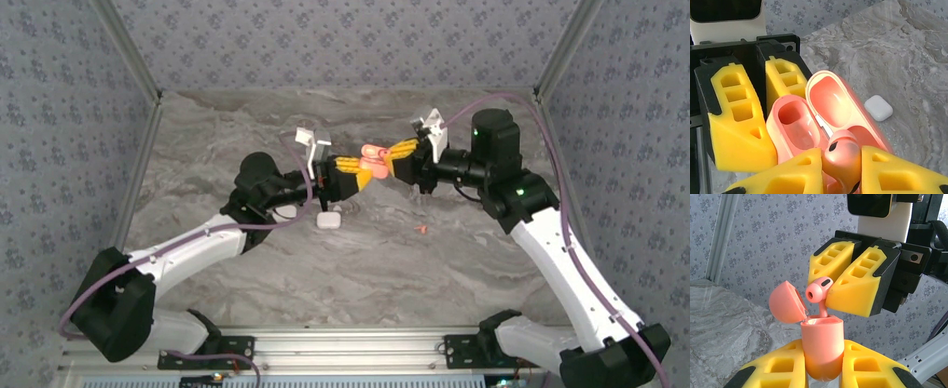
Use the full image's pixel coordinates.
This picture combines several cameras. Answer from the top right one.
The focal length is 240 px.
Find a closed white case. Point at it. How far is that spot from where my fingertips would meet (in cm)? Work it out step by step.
Where the fingertips would meet: at (841, 160), depth ≈ 9.3 cm
Closed white case: at (878, 108), depth ≈ 49.6 cm
Forward = object depth - fingertip depth = 49.6 - 9.3 = 40.3 cm
Right of the fingertips ≈ 8.0 cm
Down from the fingertips ≈ 4.5 cm
Distance = √(forward² + right² + down²) = √(40.3² + 8.0² + 4.5²) = 41.3 cm
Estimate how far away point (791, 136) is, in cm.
11.0
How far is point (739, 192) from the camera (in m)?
0.06
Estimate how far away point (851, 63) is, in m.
0.64
